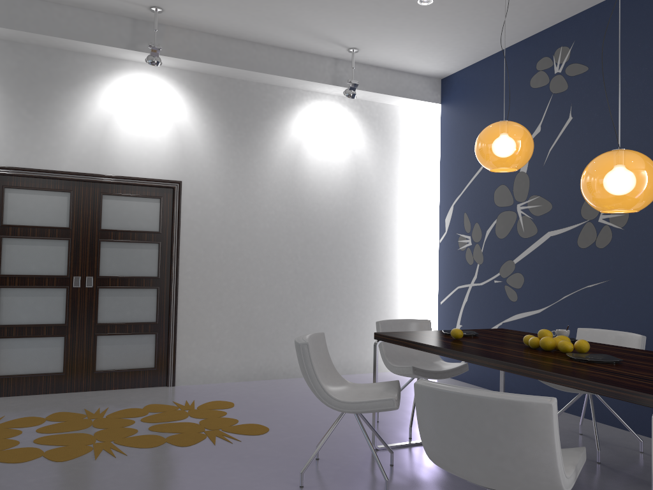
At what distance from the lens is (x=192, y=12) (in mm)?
5128

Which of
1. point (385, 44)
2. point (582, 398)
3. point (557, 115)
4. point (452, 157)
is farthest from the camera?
point (452, 157)

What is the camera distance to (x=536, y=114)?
5.37 meters

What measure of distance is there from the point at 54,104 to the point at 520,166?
420 cm

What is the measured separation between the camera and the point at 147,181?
5.59 meters

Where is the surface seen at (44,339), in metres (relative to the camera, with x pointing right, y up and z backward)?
(-2.59, -0.87, -5.21)

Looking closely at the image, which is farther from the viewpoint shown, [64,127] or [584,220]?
[64,127]

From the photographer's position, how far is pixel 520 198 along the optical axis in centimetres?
553

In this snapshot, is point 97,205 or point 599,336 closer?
point 599,336

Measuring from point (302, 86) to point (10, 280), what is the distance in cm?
349

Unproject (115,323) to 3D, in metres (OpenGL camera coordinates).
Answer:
(-2.03, -0.75, -5.44)

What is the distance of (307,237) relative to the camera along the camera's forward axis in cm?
630

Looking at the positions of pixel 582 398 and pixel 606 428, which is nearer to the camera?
pixel 606 428

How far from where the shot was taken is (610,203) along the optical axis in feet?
8.97

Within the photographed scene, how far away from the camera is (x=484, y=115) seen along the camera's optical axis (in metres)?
6.04

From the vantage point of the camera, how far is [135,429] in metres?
4.16

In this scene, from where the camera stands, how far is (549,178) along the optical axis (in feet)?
17.1

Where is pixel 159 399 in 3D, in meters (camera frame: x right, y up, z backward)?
(-1.50, -1.39, -5.08)

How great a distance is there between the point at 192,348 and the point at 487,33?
4.24 meters

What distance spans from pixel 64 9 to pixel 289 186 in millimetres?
2696

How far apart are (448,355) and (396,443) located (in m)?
1.11

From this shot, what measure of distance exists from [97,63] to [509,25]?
391 cm

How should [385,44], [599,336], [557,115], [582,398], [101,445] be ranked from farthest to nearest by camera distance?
[385,44], [557,115], [582,398], [599,336], [101,445]
